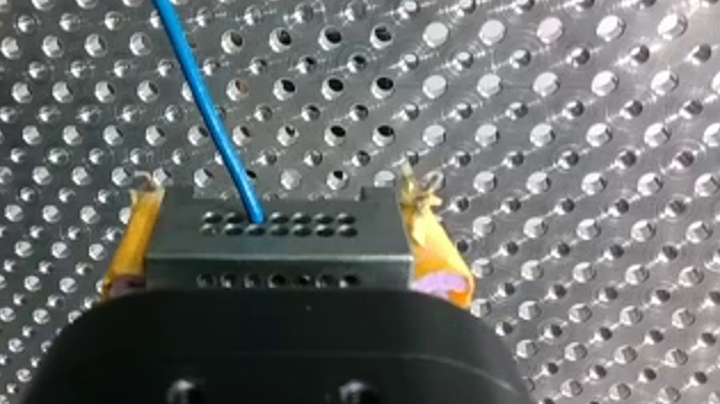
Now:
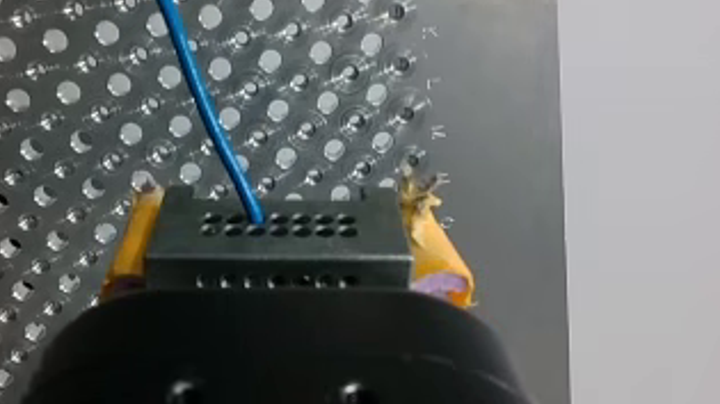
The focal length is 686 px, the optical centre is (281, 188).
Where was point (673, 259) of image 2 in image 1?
out of view
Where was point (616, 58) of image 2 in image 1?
out of view
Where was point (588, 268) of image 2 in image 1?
out of view
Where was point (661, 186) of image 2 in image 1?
out of view
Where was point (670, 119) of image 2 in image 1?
out of view
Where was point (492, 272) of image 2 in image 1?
out of view
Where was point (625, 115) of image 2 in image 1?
out of view
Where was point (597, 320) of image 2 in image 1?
out of view
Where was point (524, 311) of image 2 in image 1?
out of view
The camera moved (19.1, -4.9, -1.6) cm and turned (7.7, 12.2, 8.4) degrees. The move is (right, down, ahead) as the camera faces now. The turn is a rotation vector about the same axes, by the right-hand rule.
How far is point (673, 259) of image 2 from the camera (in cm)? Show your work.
Match in image 1: out of view, so can't triangulate
Depth by eye ~ 35.6 cm
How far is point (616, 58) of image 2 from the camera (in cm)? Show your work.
Match in image 1: out of view, so can't triangulate
Depth by eye ~ 32.7 cm
